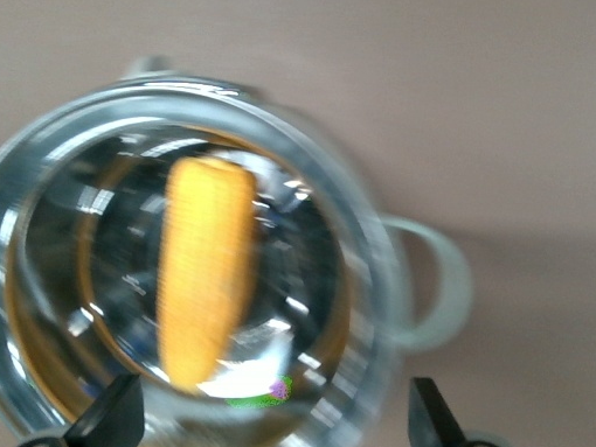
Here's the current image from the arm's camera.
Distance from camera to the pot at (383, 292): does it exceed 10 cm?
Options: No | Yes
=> Yes
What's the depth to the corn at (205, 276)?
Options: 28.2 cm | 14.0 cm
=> 28.2 cm
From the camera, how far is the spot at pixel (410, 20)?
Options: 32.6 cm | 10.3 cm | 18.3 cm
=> 32.6 cm
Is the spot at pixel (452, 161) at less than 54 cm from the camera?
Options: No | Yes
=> Yes
